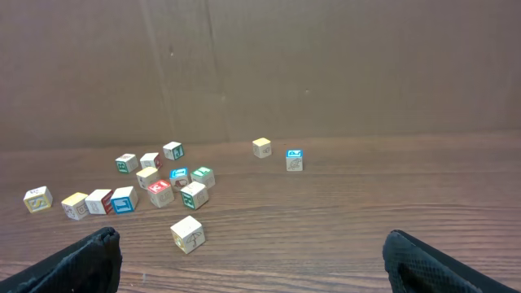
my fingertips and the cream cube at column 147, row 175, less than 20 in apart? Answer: Yep
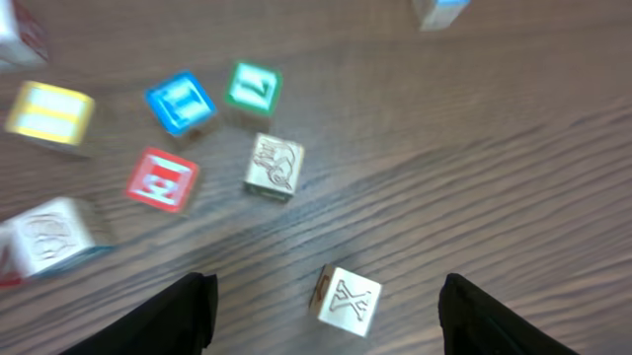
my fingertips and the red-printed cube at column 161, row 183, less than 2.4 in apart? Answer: Nope
